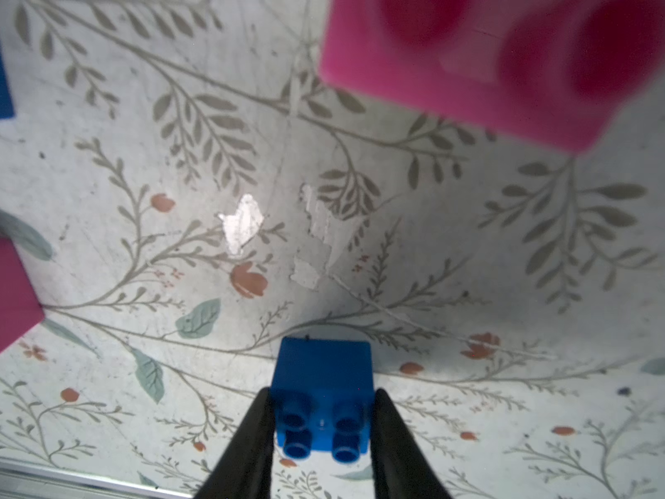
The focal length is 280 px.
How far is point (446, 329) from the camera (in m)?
0.094
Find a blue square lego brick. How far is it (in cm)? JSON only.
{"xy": [323, 383], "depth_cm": 8.6}
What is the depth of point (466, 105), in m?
0.061
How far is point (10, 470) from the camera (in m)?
0.164
